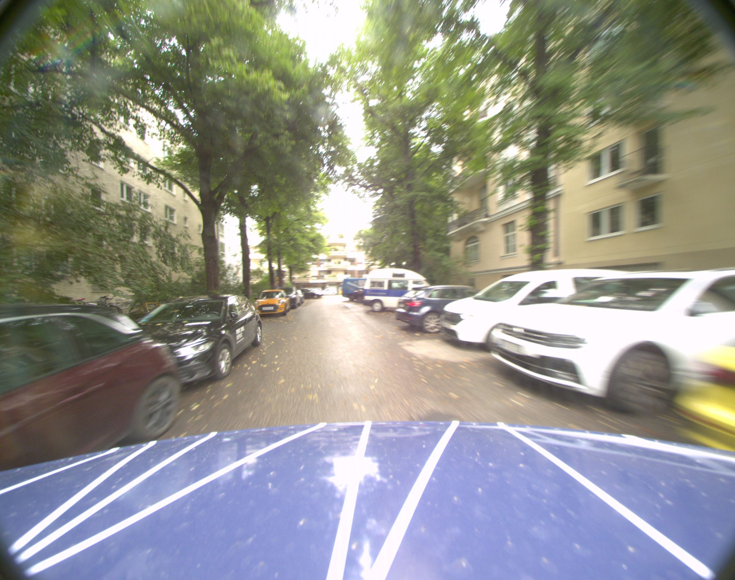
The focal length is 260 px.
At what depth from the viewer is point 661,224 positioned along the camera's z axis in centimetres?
1014

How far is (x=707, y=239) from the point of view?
29.3 feet

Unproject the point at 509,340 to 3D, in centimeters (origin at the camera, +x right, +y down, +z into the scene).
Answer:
(210, 71, 385)

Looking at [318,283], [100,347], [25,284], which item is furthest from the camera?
[318,283]

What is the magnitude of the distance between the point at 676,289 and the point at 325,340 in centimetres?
703

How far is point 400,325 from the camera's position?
8251 millimetres

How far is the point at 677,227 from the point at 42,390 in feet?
53.6

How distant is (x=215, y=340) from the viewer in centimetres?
435

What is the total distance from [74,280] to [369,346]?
691 centimetres

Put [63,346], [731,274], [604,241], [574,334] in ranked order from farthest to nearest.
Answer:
[604,241], [731,274], [574,334], [63,346]

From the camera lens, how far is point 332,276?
56.0 m

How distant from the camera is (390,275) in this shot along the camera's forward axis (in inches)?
548

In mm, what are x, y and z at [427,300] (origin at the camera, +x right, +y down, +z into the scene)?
(1725, 226, 7618)

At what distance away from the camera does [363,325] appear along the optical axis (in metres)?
10.2

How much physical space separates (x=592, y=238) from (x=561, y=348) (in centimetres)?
1380

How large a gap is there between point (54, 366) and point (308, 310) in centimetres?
1597

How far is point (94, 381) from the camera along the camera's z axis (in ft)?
7.04

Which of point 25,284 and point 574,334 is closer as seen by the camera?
point 574,334

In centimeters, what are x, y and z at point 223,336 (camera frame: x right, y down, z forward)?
(-271, 80, 480)

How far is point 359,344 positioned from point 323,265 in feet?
172

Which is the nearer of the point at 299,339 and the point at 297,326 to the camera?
the point at 299,339

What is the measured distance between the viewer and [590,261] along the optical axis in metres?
12.9

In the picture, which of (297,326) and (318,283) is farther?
(318,283)
